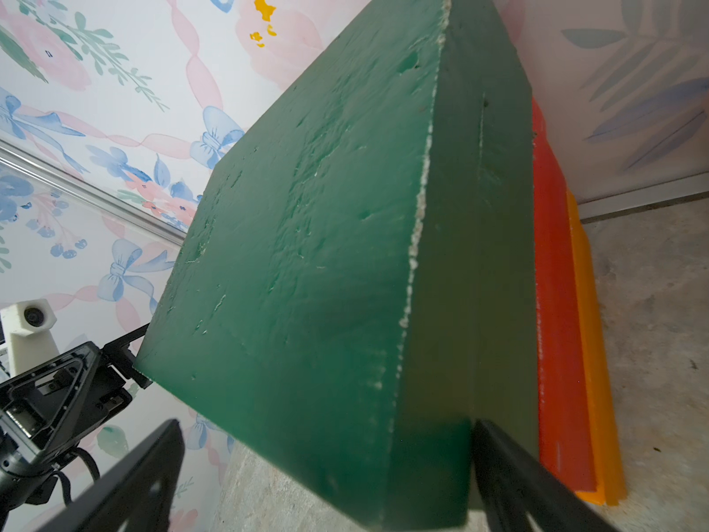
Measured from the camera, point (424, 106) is 12.3 cm away.
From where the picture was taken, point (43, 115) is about 46.7 cm away.
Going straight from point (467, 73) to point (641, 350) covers 33.1 cm.
